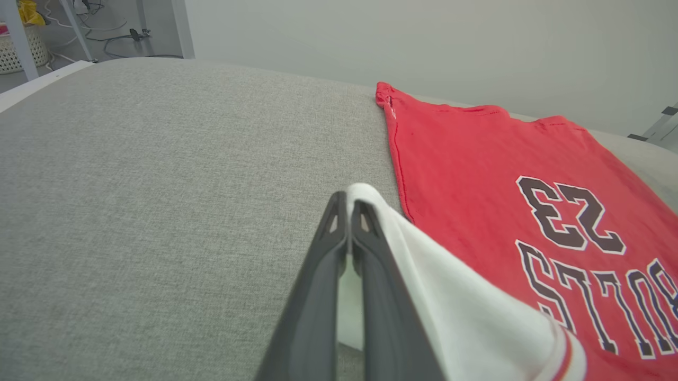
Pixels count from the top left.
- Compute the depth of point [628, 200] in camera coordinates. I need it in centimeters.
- Point [628, 200] appears at a camera distance of 26.8 cm.
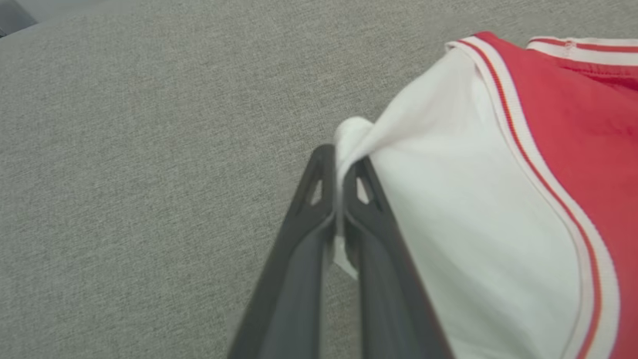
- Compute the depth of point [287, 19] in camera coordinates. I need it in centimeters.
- Point [287, 19] appears at a camera distance of 24.8 cm.
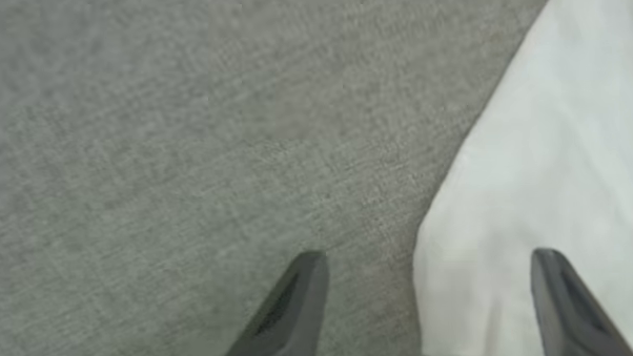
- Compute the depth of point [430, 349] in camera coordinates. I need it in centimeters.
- Point [430, 349] appears at a camera distance of 12.4 cm.
